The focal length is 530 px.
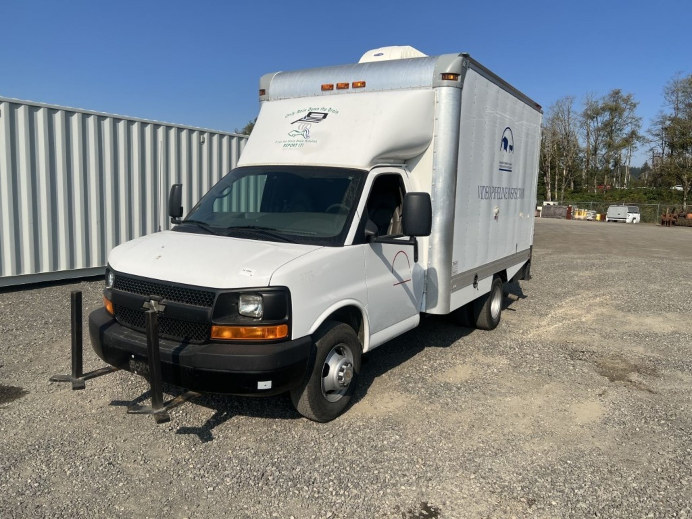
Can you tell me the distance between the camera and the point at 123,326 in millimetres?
4172

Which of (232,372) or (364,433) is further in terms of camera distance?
(364,433)

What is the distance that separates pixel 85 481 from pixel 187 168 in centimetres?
862

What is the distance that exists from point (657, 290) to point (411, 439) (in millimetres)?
9557

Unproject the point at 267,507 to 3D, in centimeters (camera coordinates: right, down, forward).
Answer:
(-49, 154, 329)

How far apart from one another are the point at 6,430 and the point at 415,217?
3618 mm

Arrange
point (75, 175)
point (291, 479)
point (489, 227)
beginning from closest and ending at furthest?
point (291, 479)
point (489, 227)
point (75, 175)

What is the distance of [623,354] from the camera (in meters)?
6.82

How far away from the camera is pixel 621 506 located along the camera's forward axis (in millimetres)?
3445

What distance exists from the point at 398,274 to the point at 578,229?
1190 inches

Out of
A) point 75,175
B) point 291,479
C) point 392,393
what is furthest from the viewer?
point 75,175

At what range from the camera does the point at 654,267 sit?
50.0ft

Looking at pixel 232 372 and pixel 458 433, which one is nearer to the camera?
pixel 232 372

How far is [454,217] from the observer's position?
554 centimetres

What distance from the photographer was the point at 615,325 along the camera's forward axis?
8297mm

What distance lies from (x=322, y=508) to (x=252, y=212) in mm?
2586

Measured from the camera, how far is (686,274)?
14.1m

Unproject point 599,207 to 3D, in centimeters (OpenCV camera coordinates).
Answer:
(2563, -526, 5356)

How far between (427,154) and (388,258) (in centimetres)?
126

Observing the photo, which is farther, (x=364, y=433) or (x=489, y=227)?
(x=489, y=227)

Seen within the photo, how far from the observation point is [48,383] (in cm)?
509

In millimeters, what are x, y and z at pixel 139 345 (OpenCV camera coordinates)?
(-1501, 627, 3854)

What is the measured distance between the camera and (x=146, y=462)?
3.72 m
